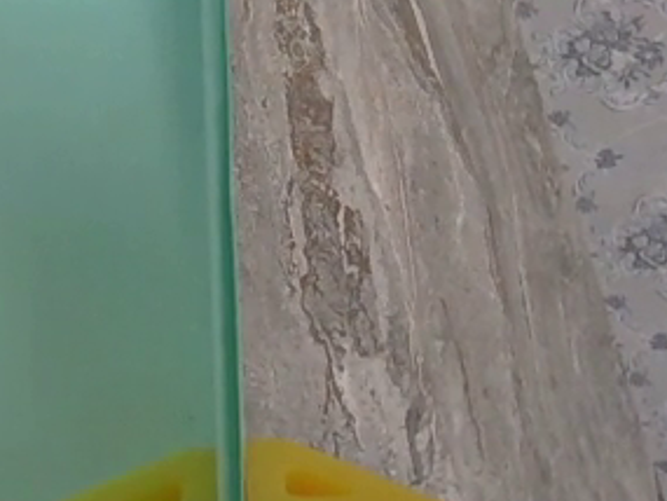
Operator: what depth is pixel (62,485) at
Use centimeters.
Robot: 15.1 cm
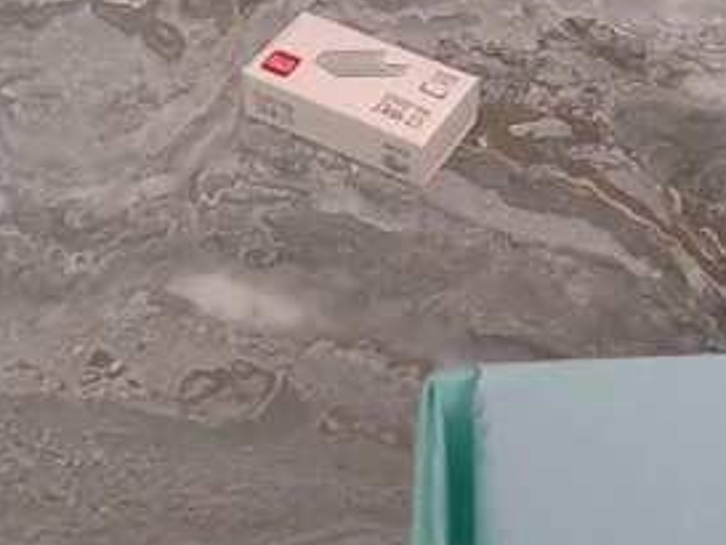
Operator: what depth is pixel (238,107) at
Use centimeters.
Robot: 29.5 cm
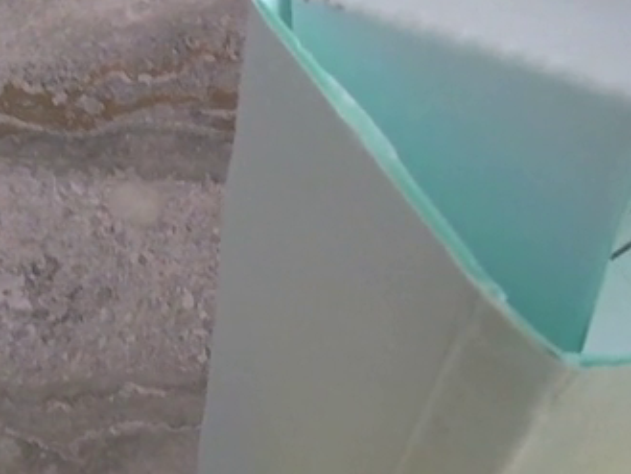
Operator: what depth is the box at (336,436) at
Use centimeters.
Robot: 7.3 cm
